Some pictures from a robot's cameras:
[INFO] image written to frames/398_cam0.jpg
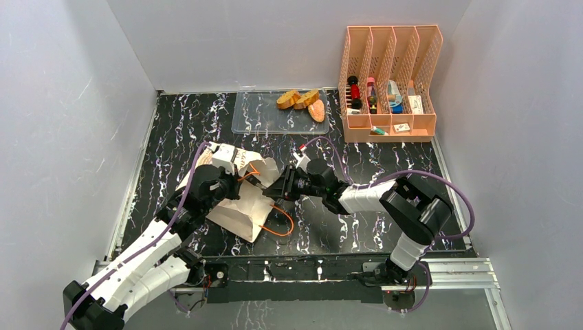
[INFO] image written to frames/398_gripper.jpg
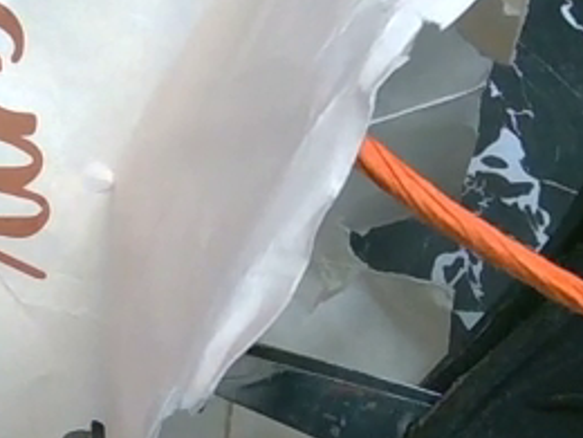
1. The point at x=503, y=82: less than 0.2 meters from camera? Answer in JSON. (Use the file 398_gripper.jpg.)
{"estimate": false}
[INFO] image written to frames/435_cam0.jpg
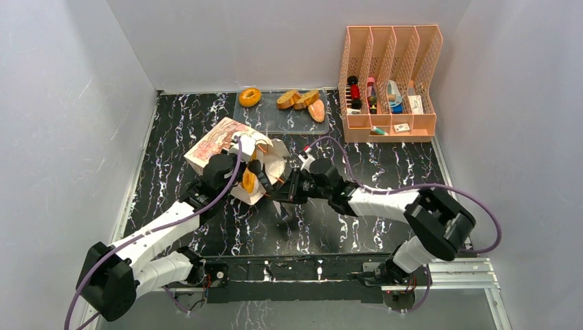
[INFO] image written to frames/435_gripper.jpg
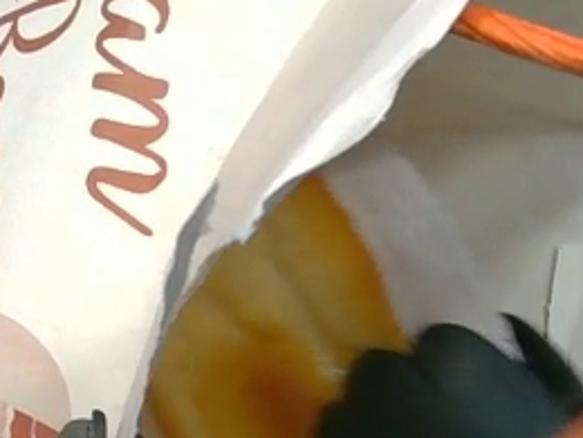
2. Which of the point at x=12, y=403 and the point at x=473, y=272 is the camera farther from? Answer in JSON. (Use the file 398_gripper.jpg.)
{"estimate": "point at x=473, y=272"}
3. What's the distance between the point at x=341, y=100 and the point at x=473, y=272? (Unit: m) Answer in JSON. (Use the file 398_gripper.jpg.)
{"estimate_m": 0.242}
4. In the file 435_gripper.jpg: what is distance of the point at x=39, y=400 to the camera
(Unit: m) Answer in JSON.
{"estimate_m": 0.143}
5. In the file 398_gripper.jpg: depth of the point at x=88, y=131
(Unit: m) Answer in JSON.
{"estimate_m": 0.143}
